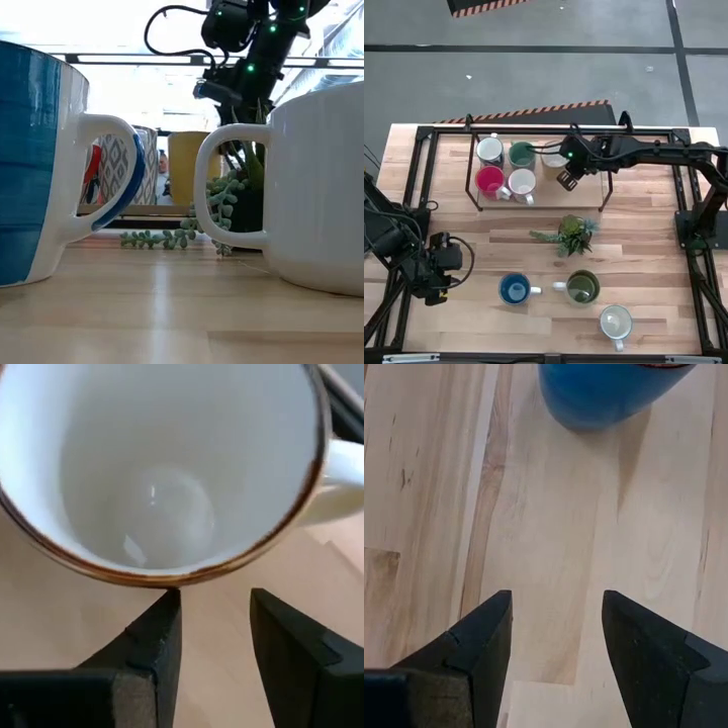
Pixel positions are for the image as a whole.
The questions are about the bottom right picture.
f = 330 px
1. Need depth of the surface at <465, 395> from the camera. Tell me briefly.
The surface at <465, 395> is at a depth of 23.1cm.
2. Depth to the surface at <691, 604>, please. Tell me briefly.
Measured from the camera, the surface at <691, 604> is 25.5cm away.
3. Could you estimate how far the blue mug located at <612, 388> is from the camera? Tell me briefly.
Along the camera's viewing axis, the blue mug located at <612, 388> is 16.8cm out.
